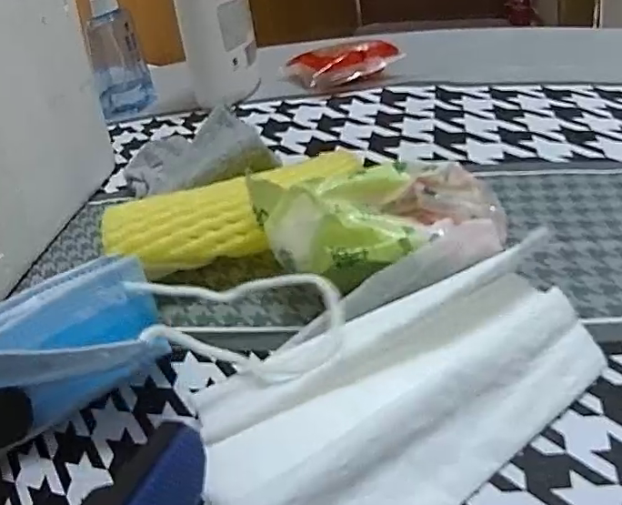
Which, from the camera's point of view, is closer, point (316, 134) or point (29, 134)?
point (29, 134)

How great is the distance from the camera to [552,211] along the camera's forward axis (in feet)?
0.719

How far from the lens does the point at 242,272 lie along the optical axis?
0.217 metres

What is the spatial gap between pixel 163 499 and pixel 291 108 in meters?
0.310

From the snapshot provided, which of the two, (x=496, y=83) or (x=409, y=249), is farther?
(x=496, y=83)

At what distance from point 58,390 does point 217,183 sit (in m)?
0.122

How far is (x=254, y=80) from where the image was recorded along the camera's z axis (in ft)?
1.362

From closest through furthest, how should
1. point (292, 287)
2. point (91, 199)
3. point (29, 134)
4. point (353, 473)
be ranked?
point (353, 473), point (292, 287), point (29, 134), point (91, 199)

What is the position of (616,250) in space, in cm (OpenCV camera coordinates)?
(11.5, -0.1, 18.9)

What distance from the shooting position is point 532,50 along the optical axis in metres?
0.404

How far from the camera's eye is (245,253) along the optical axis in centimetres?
21.3

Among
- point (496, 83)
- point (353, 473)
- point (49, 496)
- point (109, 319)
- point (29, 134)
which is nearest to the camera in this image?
point (353, 473)

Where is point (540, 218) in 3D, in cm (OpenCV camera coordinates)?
(9.4, -1.4, 21.7)

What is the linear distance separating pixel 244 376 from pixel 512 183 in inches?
6.23

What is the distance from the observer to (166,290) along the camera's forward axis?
21.0cm

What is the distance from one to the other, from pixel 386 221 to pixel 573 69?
0.898 ft

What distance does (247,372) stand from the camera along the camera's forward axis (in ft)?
0.498

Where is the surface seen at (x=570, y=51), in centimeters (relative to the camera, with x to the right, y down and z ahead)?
(20.3, -16.6, 39.5)

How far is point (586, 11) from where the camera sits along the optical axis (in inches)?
90.73

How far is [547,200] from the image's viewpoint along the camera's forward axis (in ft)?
0.744

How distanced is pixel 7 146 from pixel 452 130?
0.785 feet

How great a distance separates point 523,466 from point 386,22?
3.938 m

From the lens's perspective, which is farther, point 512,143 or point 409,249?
point 512,143
